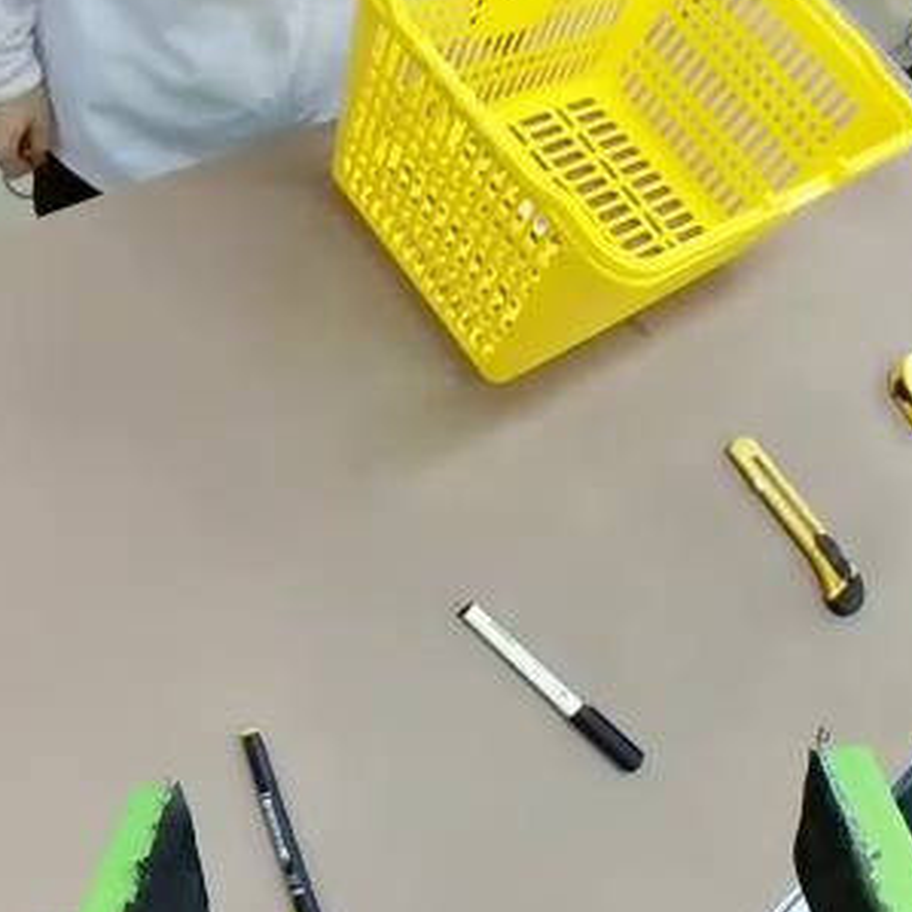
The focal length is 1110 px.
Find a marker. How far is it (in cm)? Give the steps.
Pixel: (526, 666)
Opposite edges: (464, 605), (639, 767)
Size in the image = sqrt((639 - 464)**2 + (767 - 605)**2) = 238 px
Physical size ~ 13.8 cm
Depth = focal length * physical size / size in the image = 1110 * 13.8 / 238 = 64.4 cm
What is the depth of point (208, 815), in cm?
52.6
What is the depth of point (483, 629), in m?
0.616
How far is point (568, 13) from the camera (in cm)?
75.5
